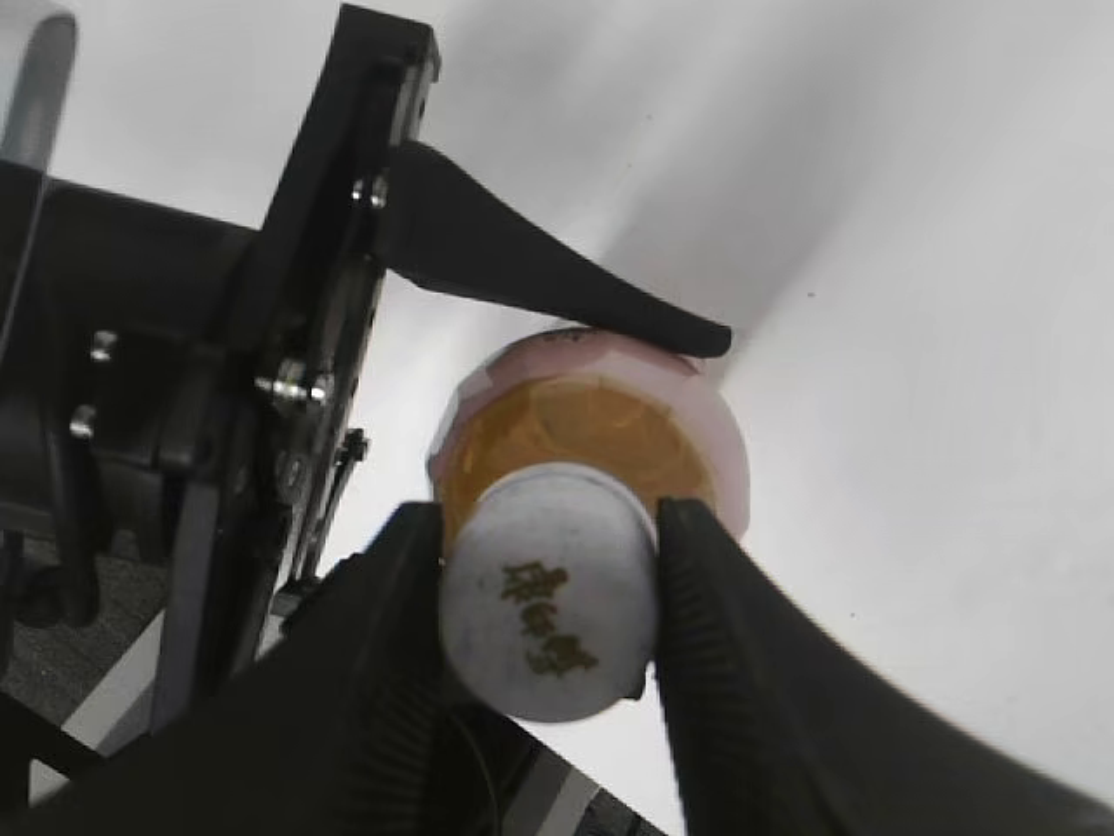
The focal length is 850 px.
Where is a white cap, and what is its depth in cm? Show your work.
Position in the image: (550, 573)
Edges: (549, 464), (549, 720)
Size in the image = 720 − 464 = 256 px
True size ≈ 3.3 cm
Distance = focal length × true size ÷ size in the image = 850 × 3.3 ÷ 256 = 11.0 cm
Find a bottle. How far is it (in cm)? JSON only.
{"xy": [582, 425], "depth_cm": 14.8}
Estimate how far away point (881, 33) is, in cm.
29.2
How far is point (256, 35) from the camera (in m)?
0.326
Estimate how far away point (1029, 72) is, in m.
0.287
